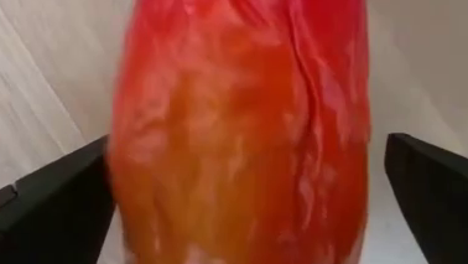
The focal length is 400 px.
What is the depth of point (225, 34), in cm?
7.6
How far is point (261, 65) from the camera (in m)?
0.074
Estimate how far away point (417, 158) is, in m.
0.091
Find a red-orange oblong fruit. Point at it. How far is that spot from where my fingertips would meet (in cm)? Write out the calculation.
Where the fingertips would meet: at (253, 148), depth ~ 10.9 cm
Red-orange oblong fruit: at (240, 134), depth ~ 7.3 cm
Forward = object depth - fingertip depth = 7.3 - 10.9 = -3.6 cm
Right of the fingertips ~ -0.6 cm
Down from the fingertips ~ -0.9 cm
Total distance = sqrt(forward**2 + right**2 + down**2) = sqrt((-3.6)**2 + (-0.6)**2 + (-0.9)**2) = 3.8 cm
